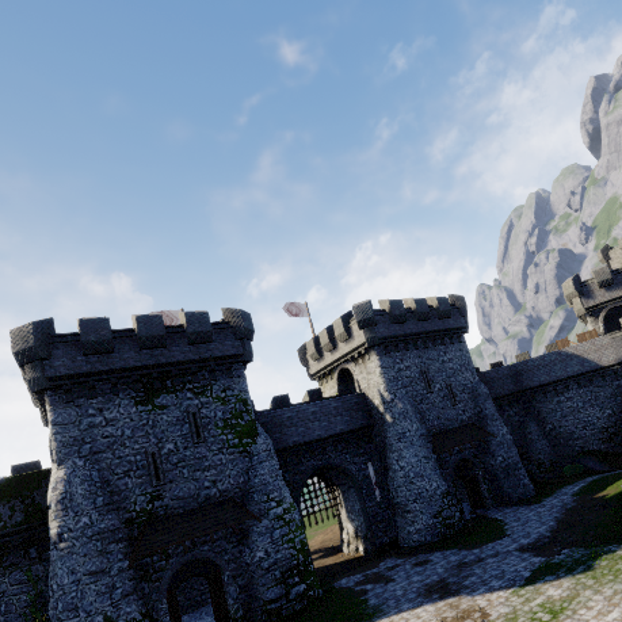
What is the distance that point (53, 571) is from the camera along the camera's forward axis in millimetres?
19417

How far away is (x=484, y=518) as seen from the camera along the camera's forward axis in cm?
2816

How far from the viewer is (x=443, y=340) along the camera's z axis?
3478 cm

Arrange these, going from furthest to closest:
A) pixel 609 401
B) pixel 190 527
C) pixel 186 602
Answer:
pixel 609 401 → pixel 186 602 → pixel 190 527

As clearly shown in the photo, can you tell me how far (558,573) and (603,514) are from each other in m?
8.94

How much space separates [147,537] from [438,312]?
83.7 ft

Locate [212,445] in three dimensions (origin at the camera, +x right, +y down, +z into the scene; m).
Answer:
(-5.37, 7.54, 24.18)

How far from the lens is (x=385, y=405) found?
30.9 metres

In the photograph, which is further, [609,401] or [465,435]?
[609,401]

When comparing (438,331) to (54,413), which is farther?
(438,331)

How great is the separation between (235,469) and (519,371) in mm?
27696

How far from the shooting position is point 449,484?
97.4 ft

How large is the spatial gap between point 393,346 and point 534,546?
53.7ft

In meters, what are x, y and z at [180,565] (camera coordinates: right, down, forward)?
(-6.35, 12.67, 21.16)

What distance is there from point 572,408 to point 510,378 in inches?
231

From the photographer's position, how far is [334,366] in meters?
36.1

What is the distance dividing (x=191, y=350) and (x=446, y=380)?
19581 mm

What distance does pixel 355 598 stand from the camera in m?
20.6

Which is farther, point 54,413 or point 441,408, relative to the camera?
point 441,408

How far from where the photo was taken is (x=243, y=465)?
2440cm

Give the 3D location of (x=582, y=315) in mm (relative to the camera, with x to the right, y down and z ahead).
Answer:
(26675, 440, 39984)

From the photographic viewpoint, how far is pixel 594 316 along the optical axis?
3937cm

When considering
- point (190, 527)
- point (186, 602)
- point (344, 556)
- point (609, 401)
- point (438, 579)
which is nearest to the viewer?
point (438, 579)
